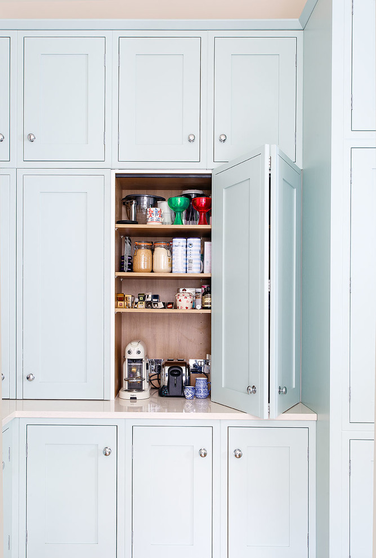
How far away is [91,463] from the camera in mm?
1813

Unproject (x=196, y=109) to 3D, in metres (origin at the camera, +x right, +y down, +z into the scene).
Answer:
(0.04, -0.79, 1.97)

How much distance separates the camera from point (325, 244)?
1690 millimetres

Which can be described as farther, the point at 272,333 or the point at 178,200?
the point at 178,200

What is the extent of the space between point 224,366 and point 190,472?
47 centimetres

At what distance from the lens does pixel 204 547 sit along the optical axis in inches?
70.5

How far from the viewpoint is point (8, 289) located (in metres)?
1.96

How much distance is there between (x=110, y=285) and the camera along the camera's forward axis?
1.97 m

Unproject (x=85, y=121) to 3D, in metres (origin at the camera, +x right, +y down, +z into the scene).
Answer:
(-0.48, -0.74, 1.97)

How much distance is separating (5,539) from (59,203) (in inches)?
58.5

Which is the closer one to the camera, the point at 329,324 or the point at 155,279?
the point at 329,324

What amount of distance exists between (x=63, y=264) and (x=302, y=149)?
1.24 metres

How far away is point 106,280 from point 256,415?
897 millimetres

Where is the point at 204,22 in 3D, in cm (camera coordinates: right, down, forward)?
(7, -117, 193)

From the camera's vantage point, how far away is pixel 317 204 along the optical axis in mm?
1787

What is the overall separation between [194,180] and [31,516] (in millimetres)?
1710

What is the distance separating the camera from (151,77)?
6.45 ft

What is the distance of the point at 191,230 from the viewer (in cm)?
210

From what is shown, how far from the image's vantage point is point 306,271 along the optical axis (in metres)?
1.91

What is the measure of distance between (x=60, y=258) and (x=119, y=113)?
0.74 m
